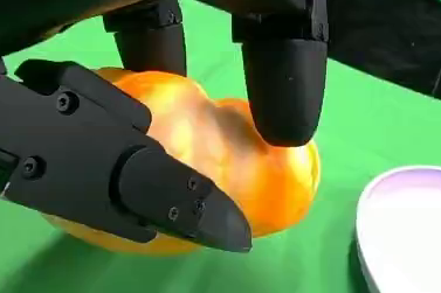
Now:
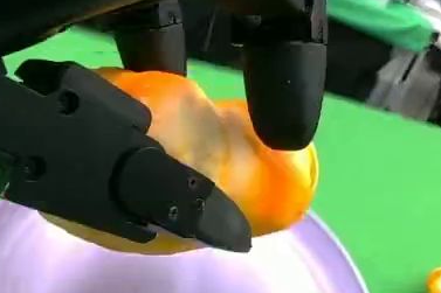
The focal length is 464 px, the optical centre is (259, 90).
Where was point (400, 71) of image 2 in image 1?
out of view
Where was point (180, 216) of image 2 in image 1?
on the gripper
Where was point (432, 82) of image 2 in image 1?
out of view
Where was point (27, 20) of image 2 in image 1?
on the gripper
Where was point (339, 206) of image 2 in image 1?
out of view
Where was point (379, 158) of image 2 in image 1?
out of view
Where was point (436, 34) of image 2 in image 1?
out of view
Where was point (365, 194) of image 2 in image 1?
out of view
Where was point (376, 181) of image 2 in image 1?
out of view
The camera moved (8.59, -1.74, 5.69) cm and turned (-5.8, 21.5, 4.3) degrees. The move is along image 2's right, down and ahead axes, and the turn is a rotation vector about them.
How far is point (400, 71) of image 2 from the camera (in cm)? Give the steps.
Match in image 1: out of view, so can't triangulate
Depth: about 98.5 cm
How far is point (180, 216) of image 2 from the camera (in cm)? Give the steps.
Match in image 1: it moves with the camera, so can't triangulate
Depth: about 10.6 cm
